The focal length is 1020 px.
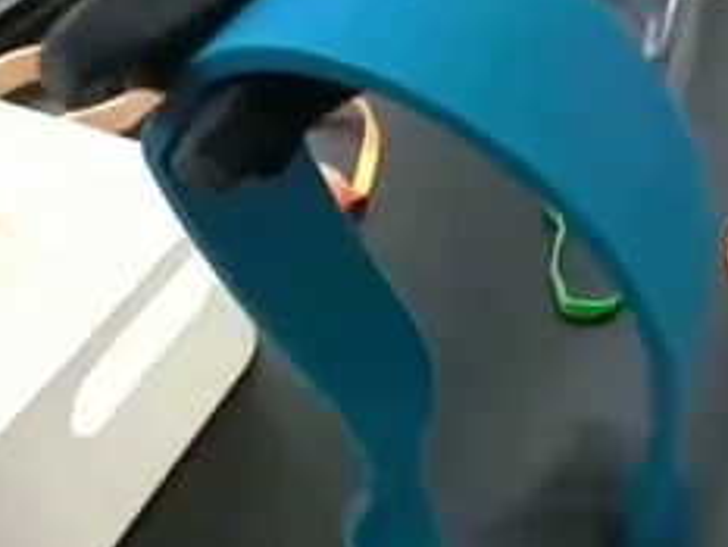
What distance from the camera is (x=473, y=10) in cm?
6.9

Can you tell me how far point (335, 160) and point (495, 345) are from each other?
114 millimetres

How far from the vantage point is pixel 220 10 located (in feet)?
0.240

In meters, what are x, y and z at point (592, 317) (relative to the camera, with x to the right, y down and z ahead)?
(0.079, 0.015, 0.344)

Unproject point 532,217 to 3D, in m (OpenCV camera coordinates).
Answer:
(0.064, -0.021, 0.383)

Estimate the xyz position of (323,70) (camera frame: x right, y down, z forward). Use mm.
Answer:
(-2, -13, 67)

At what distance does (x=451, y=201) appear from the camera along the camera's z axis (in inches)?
15.39

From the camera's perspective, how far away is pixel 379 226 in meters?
0.384

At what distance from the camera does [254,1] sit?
73 mm

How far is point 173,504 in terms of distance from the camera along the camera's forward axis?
308 millimetres

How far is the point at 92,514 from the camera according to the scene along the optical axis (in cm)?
27.9

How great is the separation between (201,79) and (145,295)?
0.193m

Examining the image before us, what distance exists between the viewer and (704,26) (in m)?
0.466

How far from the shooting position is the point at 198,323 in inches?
11.64
